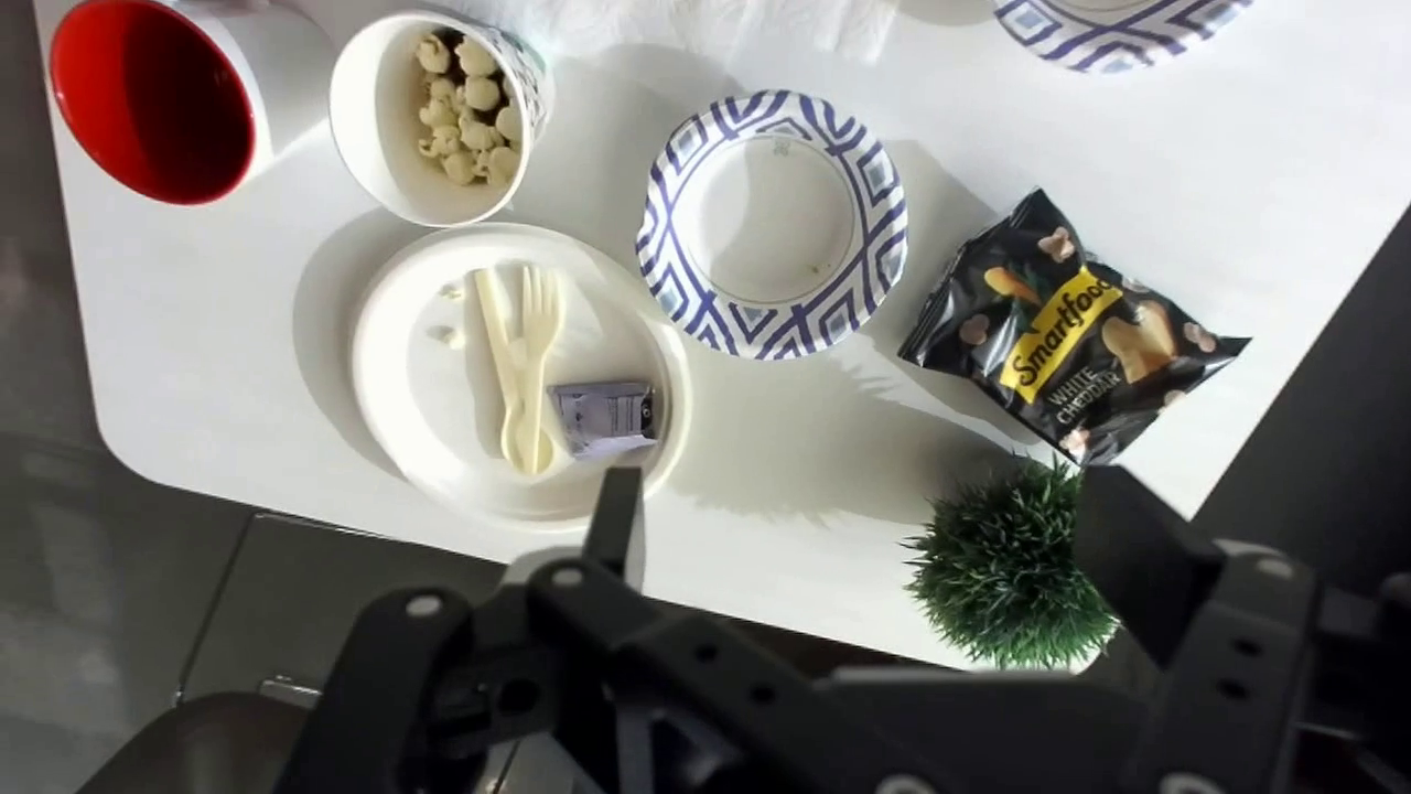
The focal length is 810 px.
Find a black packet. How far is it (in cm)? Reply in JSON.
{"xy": [1075, 345], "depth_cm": 46.7}
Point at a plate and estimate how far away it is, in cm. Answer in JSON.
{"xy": [772, 238], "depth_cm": 48.2}
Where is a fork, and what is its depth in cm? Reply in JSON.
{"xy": [541, 312], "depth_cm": 50.6}
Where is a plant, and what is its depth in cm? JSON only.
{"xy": [1006, 593], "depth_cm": 45.2}
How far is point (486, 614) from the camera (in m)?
0.12
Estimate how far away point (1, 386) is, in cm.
143.7
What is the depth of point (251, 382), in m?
0.56
